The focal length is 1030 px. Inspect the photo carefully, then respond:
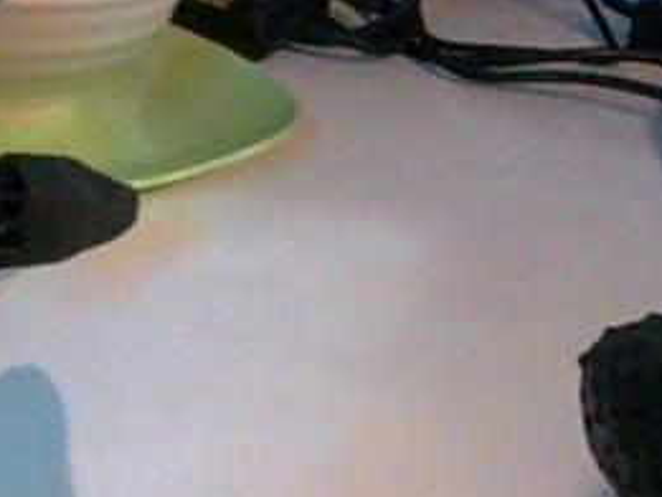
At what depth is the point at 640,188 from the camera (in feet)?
1.416

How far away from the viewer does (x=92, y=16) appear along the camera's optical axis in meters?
0.349

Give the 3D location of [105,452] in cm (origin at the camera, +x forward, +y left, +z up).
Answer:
(25.2, 5.7, -5.2)

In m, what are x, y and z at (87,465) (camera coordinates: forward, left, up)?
(0.247, 0.061, -0.054)

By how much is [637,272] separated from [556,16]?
0.980 feet

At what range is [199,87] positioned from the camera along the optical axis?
446 mm

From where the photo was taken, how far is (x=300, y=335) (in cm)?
30.7

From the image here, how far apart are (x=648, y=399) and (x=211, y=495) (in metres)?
0.167

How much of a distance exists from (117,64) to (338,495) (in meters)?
0.204

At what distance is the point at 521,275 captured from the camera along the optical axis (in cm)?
35.7

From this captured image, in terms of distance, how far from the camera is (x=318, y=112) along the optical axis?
463 mm

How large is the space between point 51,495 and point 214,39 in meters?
0.330

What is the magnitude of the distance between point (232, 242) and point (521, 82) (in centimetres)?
23.2

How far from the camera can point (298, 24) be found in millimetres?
525

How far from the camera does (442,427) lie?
27.9 centimetres

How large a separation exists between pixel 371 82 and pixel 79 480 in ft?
1.003

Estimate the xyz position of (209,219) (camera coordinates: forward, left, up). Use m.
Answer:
(0.361, 0.044, 0.010)

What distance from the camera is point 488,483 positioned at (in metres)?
0.262
